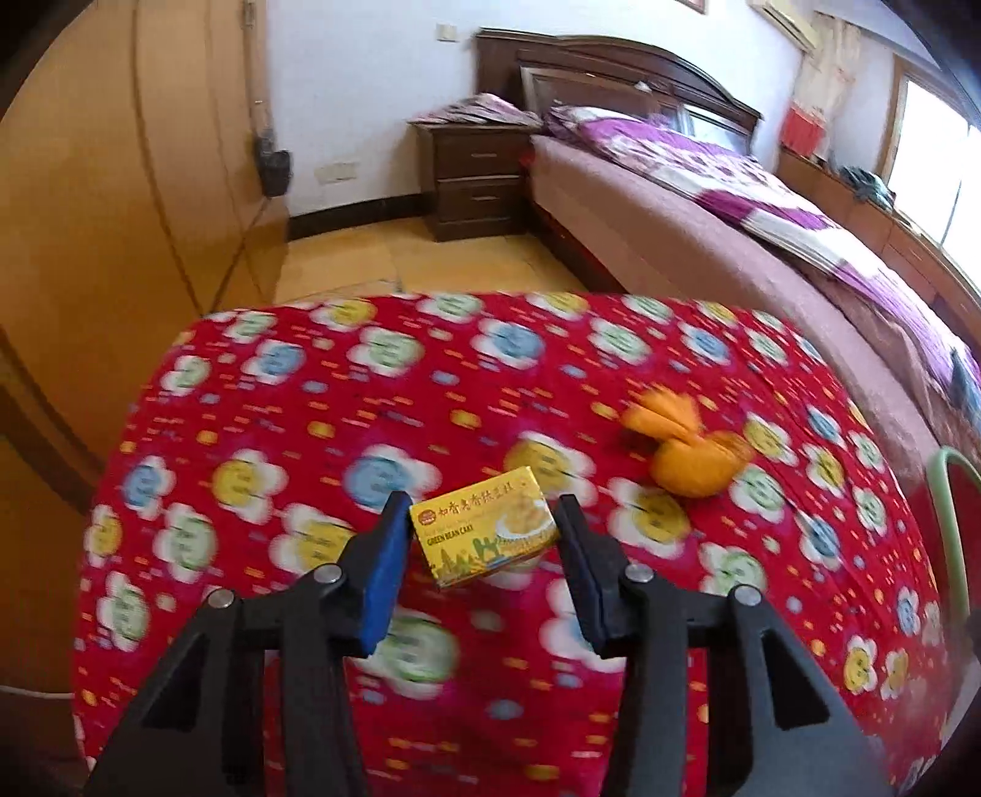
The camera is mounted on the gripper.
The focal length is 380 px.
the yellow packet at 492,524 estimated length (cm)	3.9
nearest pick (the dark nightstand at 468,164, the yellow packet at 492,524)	yellow packet
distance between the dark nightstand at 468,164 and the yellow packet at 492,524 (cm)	150.6
